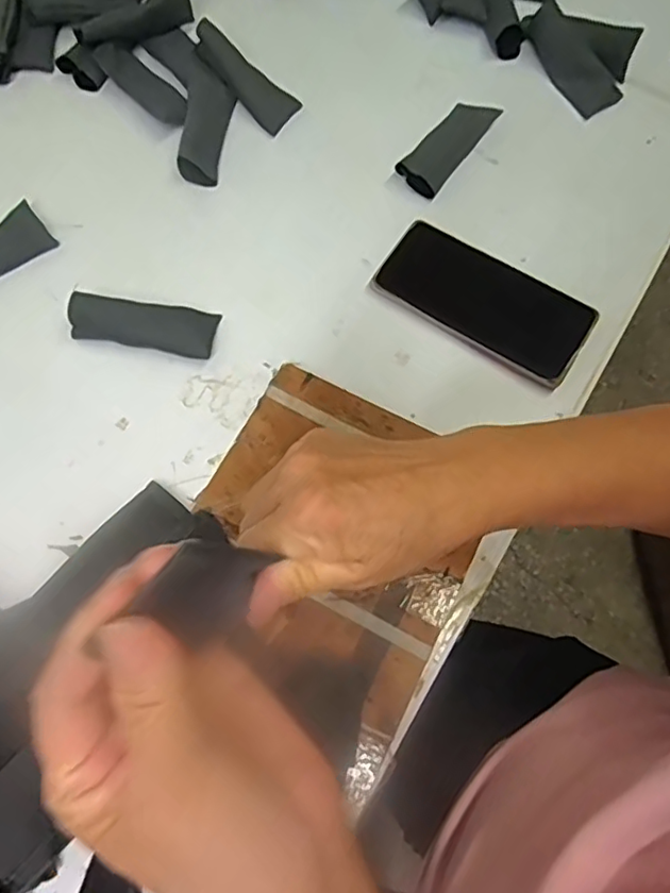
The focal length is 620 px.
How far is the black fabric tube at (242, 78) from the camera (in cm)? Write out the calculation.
Edge pixels: (195, 30), (292, 116)
Physical size ≈ 11.2 cm
Size in the image = √((292 - 195)² + (116 - 30)²) = 130 px
Distance = focal length × physical size / size in the image = 620 × 11.2 / 130 = 53.4 cm
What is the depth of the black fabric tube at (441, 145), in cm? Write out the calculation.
Edge pixels: (498, 108), (414, 191)
Physical size ≈ 10.0 cm
Size in the image = √((498 - 414)² + (191 - 108)²) = 118 px
Distance = focal length × physical size / size in the image = 620 × 10.0 / 118 = 52.5 cm
